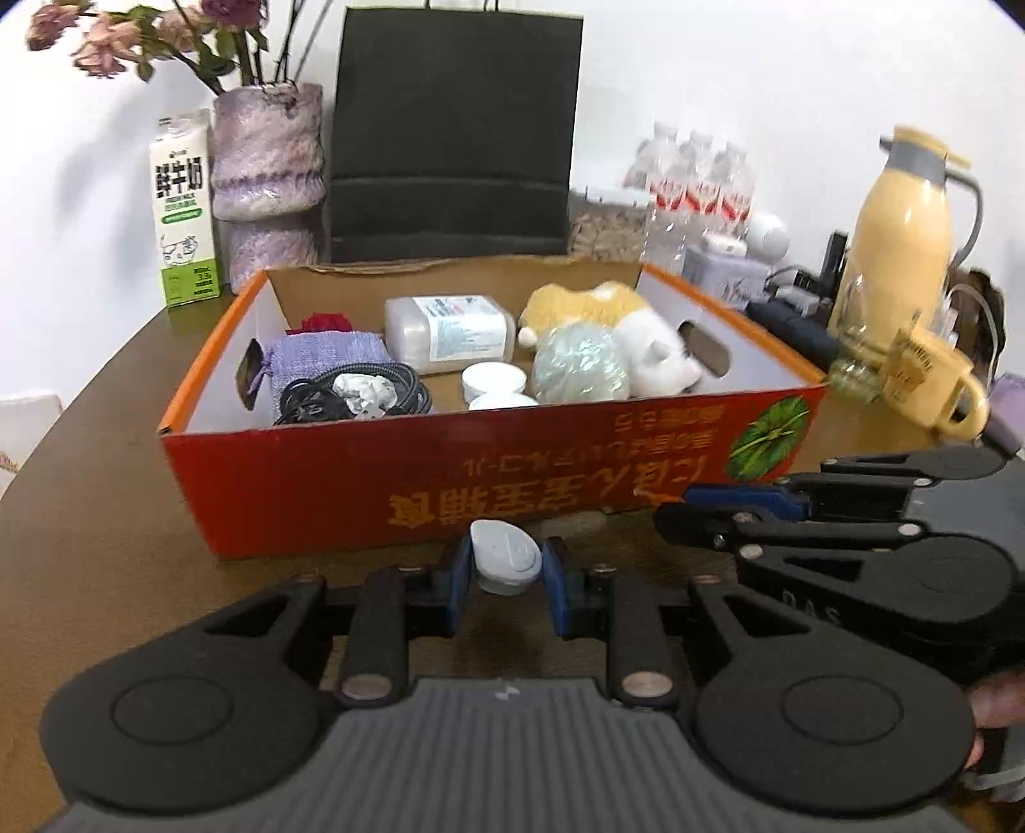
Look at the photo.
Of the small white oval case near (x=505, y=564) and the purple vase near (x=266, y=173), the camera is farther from the purple vase.
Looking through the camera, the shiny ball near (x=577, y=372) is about 28.5 cm away.
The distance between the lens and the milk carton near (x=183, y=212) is 40.6 cm.
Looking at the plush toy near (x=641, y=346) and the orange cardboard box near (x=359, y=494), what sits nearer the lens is the orange cardboard box.
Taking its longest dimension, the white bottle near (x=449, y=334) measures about 9.2 cm.
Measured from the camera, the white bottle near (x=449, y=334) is 31.7 cm away.
